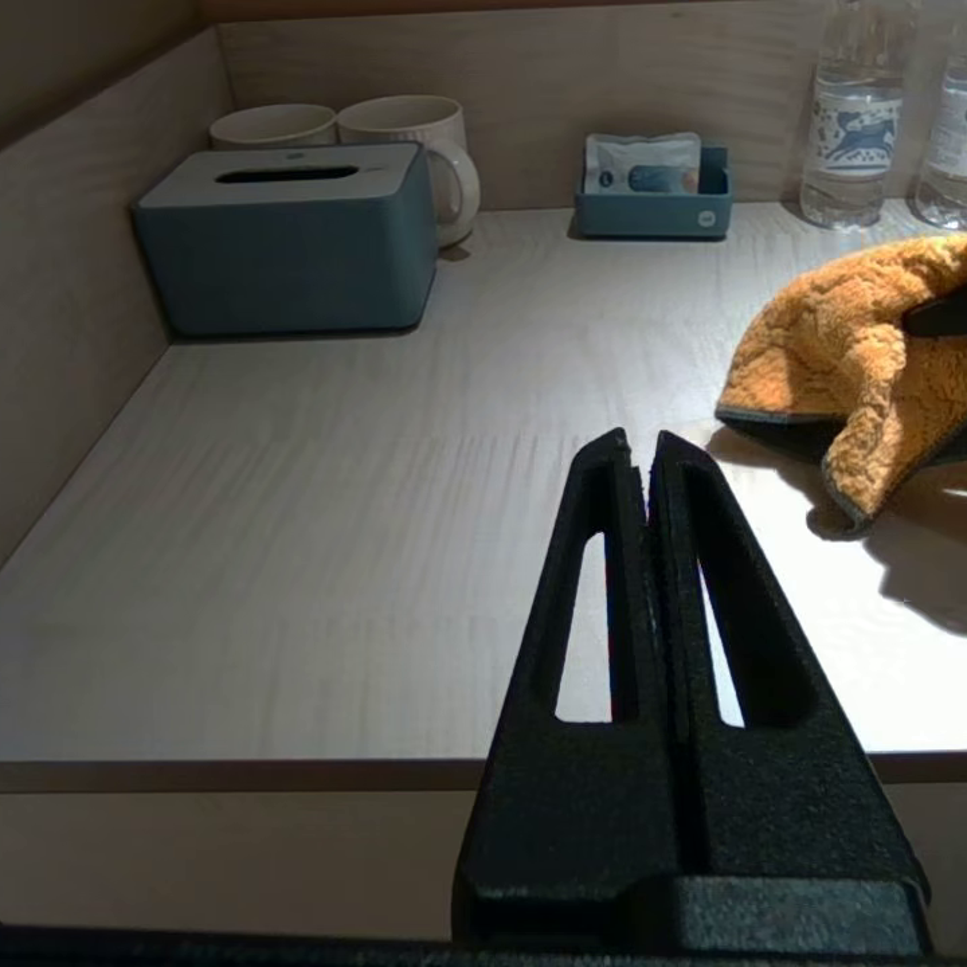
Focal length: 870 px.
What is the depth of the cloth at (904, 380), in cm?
38.8
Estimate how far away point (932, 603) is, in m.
0.360
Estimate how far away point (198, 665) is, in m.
0.353
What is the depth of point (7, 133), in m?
0.425
